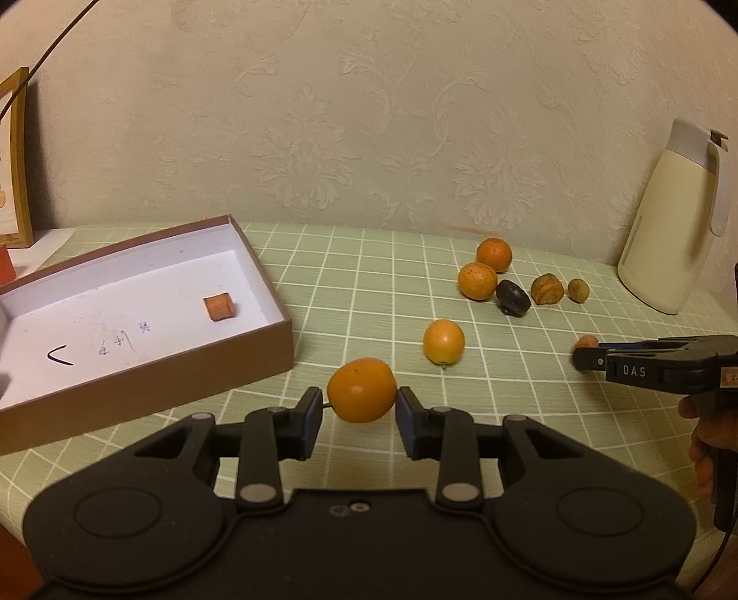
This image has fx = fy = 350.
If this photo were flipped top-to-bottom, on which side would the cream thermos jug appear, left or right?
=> right
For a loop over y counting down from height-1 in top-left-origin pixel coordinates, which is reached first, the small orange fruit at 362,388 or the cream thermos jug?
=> the small orange fruit
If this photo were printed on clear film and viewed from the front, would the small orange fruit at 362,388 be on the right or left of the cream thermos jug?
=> left
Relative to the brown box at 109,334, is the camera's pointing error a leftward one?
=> no
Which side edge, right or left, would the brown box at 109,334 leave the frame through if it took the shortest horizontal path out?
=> left
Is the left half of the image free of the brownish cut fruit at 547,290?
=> yes
